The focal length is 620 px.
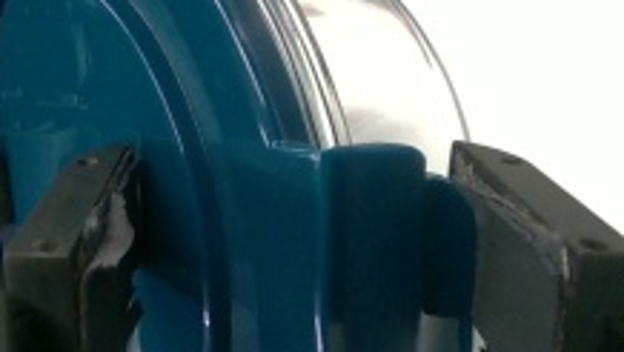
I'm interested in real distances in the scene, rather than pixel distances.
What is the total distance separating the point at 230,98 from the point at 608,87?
0.400 feet

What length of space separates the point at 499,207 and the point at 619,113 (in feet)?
0.326

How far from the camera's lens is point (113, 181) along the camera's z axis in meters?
0.084

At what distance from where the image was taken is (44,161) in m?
0.152

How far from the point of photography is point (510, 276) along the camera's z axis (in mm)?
78

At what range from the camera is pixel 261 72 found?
7.5 cm

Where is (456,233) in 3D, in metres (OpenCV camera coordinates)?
(0.019, 0.007, 0.084)

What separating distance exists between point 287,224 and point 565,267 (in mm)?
30

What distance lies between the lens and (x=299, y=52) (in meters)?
0.079

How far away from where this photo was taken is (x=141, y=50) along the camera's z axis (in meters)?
0.090

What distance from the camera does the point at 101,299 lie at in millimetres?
71

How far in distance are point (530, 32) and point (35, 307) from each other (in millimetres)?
163

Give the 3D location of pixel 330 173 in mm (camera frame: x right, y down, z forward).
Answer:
(2, 0, 69)

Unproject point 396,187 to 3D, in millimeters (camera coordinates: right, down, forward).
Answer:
(10, 1, 74)

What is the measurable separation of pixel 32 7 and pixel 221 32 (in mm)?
78

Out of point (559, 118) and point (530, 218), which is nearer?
point (530, 218)

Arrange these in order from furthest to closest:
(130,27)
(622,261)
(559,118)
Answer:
(559,118) > (130,27) > (622,261)

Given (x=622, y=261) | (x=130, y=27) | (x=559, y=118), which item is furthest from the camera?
(x=559, y=118)

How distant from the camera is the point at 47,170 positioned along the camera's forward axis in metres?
0.151

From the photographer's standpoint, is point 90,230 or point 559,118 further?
point 559,118

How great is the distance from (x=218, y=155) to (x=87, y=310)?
0.085 ft

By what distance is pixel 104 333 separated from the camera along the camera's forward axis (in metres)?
0.072

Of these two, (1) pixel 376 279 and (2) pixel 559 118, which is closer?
(1) pixel 376 279
